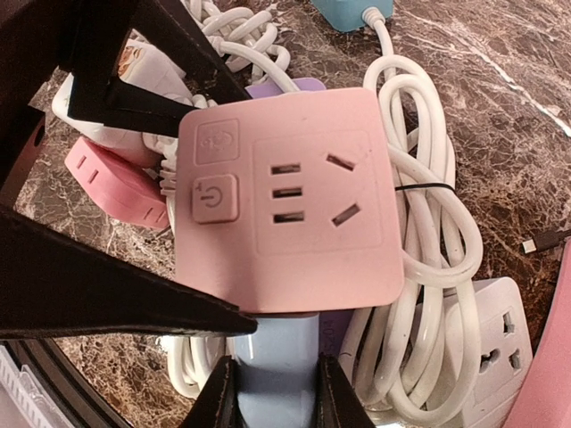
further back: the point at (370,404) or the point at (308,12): The point at (308,12).
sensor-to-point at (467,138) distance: 6 in.
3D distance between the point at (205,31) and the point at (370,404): 8 in.
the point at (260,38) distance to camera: 6 in.
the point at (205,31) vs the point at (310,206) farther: The point at (205,31).
